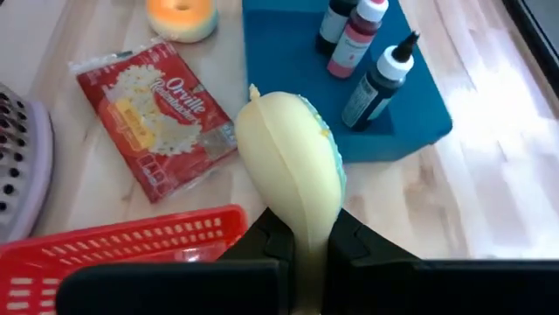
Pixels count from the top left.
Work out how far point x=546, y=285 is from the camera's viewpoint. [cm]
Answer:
3.4 cm or so.
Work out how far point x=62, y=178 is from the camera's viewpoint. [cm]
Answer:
24.7 cm or so.
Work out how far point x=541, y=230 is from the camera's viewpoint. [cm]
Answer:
29.6 cm or so.
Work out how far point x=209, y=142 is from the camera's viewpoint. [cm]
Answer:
26.7 cm or so.
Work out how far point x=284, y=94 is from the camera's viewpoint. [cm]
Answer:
8.4 cm or so.
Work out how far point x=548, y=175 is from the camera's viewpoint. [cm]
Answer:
33.2 cm or so.
